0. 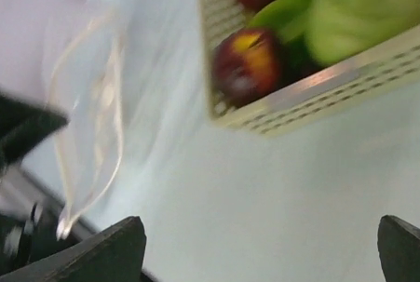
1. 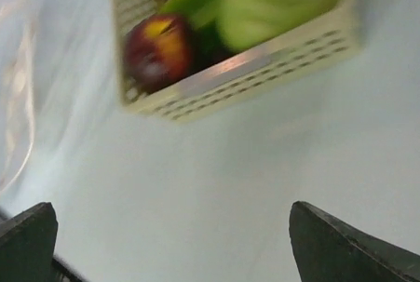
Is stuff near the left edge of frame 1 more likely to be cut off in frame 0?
no
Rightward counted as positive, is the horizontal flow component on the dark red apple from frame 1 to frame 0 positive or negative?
positive
